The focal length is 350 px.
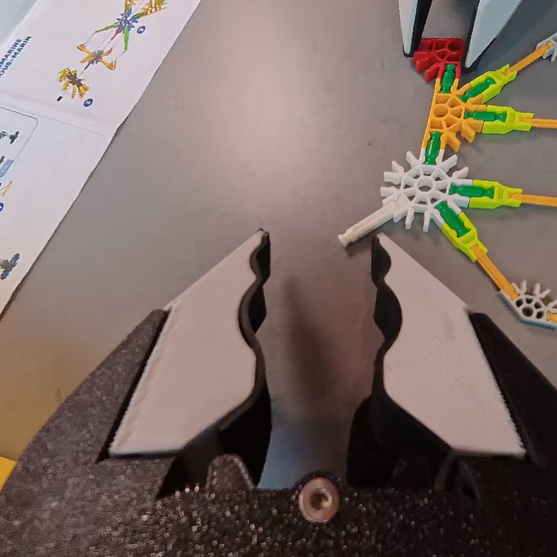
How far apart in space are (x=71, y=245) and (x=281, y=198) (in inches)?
4.82

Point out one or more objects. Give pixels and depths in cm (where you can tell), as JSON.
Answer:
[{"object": "red connector", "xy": [439, 58], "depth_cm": 16.2}, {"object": "grey table", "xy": [269, 81], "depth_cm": 20.1}, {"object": "folded white instruction sheet", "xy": [63, 35], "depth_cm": 27.7}, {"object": "white snowflake connector", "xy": [425, 188], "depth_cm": 14.9}, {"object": "white rod", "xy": [365, 227]}, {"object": "orange connector", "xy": [450, 117], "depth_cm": 15.1}]

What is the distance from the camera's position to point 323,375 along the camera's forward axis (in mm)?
144

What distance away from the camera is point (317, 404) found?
0.142 meters

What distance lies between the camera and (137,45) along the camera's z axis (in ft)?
0.814

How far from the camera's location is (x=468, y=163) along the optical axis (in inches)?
5.79

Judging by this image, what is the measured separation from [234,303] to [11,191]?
0.217 meters

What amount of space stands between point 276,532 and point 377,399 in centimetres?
3.5

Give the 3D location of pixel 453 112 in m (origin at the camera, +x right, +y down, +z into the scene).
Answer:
(0.081, -0.076, 0.152)

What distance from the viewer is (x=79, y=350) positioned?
191mm

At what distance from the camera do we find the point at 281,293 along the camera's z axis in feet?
0.530

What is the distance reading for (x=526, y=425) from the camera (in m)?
0.061

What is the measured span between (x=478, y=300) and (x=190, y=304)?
0.350ft

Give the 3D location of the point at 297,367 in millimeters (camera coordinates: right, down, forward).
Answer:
(9, 38, 149)

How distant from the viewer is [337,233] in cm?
16.0
